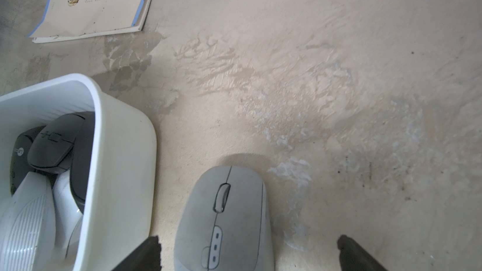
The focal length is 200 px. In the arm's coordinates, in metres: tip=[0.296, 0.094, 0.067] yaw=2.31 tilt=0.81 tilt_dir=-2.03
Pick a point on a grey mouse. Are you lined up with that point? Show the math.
Grey mouse: at (226, 232)
Where the gripper would land if lowered straight down: (269, 237)
Gap right in the image ≈ -0.024 m
Gap up in the image ≈ 0.003 m
Image right, in the arm's axes = (cos(yaw), sin(yaw)) = (cos(2.31), sin(2.31)) = (-0.674, 0.739)
Image up, in the arm's axes = (-sin(yaw), cos(yaw)) = (-0.739, -0.674)
Move = gap right × image right + gap up × image up = -0.024 × (-0.674, 0.739) + 0.003 × (-0.739, -0.674) = (0.014, -0.020) m
New position = tip + move = (0.296, 0.094) + (0.014, -0.020) = (0.310, 0.074) m
Distance to move = √(0.014² + (-0.020)²) = 0.024 m
Lined up (within 0.02 m)? 0.024 ≥ 0.02, so no
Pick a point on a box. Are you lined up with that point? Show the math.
Box: at (123, 153)
Where the gripper would land if lowered straight down: (269, 237)
Gap right in the image ≈ -0.105 m
Gap up in the image ≈ 0.052 m
Image right, in the arm's axes = (cos(yaw), sin(yaw)) = (cos(2.31), sin(2.31)) = (-0.674, 0.739)
Image up, in the arm's axes = (-sin(yaw), cos(yaw)) = (-0.739, -0.674)
Move = gap right × image right + gap up × image up = -0.105 × (-0.674, 0.739) + 0.052 × (-0.739, -0.674) = (0.032, -0.113) m
New position = tip + move = (0.296, 0.094) + (0.032, -0.113) = (0.328, -0.019) m
Distance to move = √(0.032² + (-0.113)²) = 0.117 m
Lined up (within 0.02 m)? 0.117 ≥ 0.02, so no
